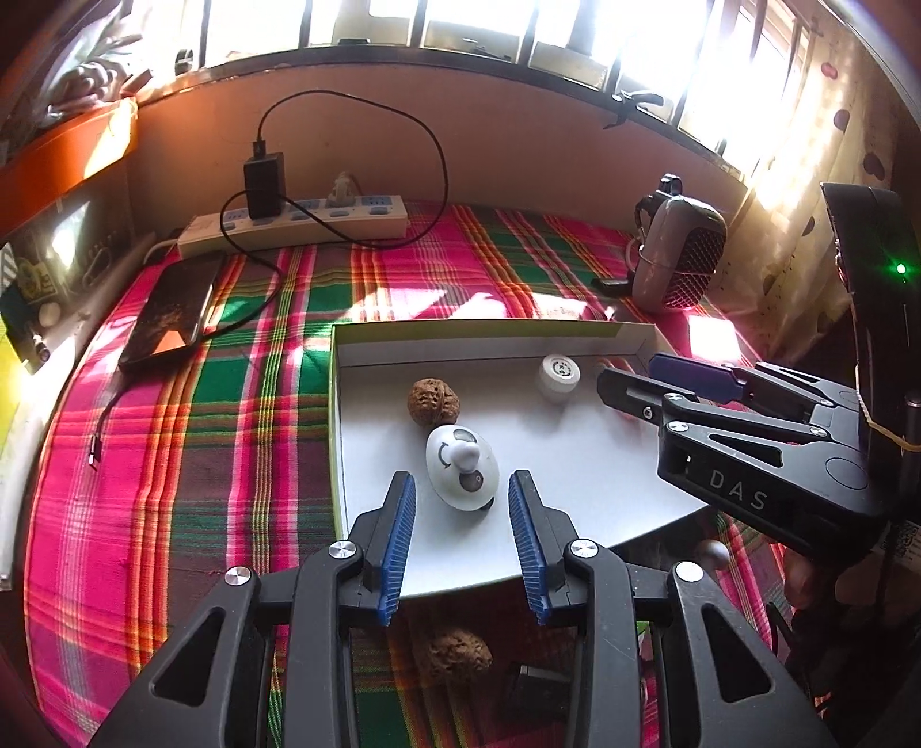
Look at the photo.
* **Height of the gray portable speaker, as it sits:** 128 mm
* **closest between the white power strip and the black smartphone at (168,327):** the black smartphone
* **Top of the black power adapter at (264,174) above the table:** 99 mm
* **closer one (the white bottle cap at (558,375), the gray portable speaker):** the white bottle cap
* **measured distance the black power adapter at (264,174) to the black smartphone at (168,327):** 183 mm
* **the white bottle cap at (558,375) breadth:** 26 mm
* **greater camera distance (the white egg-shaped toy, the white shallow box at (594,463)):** the white shallow box
